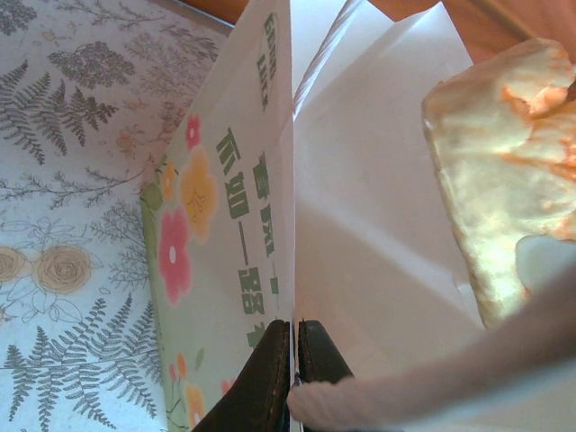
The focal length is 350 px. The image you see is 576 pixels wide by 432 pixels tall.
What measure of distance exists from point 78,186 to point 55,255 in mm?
62

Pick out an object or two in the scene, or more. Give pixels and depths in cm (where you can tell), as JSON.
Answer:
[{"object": "white paper bag", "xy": [360, 226]}, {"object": "pastry", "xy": [495, 180], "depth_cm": 10.8}]

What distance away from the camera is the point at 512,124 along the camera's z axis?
0.100 meters

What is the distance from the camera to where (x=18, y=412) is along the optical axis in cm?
24.2

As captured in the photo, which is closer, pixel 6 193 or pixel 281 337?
pixel 281 337

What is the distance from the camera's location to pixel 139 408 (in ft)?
0.917

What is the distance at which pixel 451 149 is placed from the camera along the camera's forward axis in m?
0.110

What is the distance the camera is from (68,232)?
0.956 feet

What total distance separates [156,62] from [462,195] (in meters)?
0.375

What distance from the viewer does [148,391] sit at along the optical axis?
0.286 meters

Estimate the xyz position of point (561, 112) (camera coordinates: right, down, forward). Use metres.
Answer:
(0.077, -0.029, 0.099)

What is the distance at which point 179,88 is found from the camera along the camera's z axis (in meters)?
0.390

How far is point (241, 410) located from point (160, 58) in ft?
1.368

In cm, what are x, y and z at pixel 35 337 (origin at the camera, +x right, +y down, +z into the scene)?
(-18.9, 9.1, 25.9)

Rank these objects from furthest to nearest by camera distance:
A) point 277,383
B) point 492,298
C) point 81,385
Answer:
point 81,385 > point 492,298 > point 277,383

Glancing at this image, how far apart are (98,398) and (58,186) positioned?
0.575 feet

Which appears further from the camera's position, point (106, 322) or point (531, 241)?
point (106, 322)

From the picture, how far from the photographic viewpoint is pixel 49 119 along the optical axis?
0.309 metres
